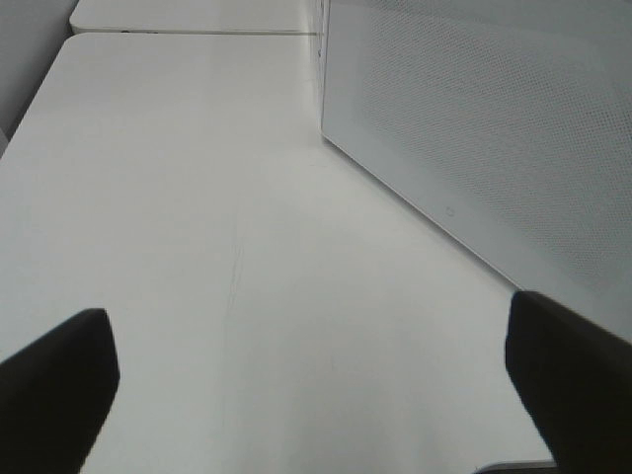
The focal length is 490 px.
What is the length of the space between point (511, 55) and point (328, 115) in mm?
224

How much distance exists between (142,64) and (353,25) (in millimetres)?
330

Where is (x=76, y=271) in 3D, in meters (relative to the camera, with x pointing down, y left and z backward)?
(0.048, 0.203, -0.420)

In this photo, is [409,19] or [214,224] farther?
[214,224]

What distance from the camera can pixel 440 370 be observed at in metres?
0.370

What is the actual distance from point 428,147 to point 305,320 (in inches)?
6.94

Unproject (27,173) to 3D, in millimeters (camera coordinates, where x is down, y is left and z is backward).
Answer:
(-43, 290, -497)

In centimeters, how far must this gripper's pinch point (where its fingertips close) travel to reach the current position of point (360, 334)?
27.7

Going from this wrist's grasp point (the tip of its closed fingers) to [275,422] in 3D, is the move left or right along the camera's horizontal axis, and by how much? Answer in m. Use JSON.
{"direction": "left", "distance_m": 0.027}

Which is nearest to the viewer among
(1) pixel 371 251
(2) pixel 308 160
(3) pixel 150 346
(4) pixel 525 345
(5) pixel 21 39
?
(4) pixel 525 345

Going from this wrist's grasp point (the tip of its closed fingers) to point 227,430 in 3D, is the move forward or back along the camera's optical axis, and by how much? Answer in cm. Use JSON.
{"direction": "forward", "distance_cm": 21.7}

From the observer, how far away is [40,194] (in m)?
0.478

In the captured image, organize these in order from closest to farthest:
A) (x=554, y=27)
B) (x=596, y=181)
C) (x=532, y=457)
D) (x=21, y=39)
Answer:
(x=554, y=27)
(x=596, y=181)
(x=532, y=457)
(x=21, y=39)

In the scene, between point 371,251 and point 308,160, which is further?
point 308,160

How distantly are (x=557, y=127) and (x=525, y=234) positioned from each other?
3.68 inches

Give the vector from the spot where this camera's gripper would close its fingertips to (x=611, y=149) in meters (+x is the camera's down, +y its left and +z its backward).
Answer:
(-0.070, -0.175, -0.169)

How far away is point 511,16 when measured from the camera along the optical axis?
0.301 metres

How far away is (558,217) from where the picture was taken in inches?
13.44

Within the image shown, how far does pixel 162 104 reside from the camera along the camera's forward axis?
0.575 metres

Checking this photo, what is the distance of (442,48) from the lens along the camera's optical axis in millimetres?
352

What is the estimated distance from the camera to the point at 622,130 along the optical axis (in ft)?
0.918

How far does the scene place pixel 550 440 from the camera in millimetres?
105

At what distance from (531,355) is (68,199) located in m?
0.465

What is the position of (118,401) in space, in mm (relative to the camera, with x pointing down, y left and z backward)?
(132, 138, -349)

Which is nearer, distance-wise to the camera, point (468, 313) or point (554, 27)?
point (554, 27)

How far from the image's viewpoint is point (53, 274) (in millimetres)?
418

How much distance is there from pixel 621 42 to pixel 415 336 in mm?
241
